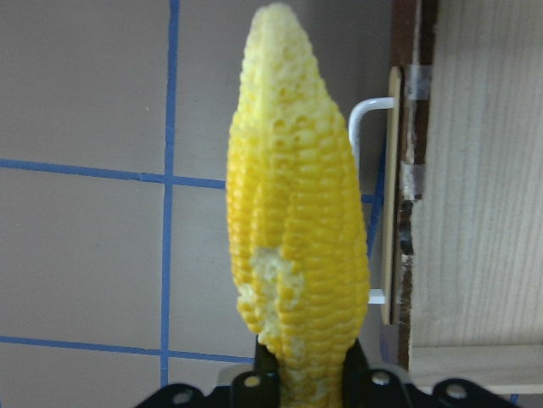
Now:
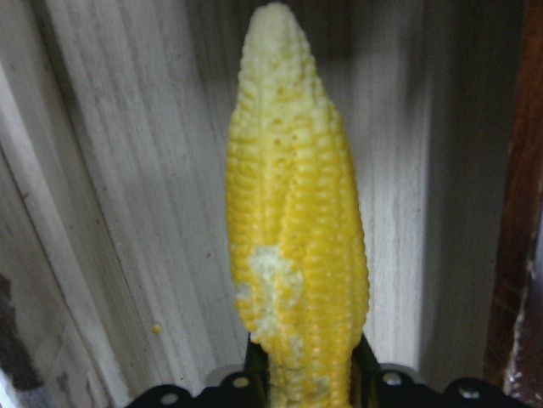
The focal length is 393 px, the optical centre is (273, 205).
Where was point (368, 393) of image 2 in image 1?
on the gripper
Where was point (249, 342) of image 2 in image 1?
on the gripper
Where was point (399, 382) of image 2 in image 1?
on the gripper
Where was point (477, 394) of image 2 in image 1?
on the gripper
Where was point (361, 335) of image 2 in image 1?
on the gripper
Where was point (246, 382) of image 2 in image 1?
on the gripper
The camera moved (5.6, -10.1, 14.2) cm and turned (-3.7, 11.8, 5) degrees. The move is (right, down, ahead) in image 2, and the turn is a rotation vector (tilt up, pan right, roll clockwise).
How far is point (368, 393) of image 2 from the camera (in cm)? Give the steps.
Match in image 1: it moves with the camera, so can't triangulate
Depth ≈ 11.8 cm
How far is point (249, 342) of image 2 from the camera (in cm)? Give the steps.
Match in image 1: it moves with the camera, so can't triangulate
Depth ≈ 13.9 cm
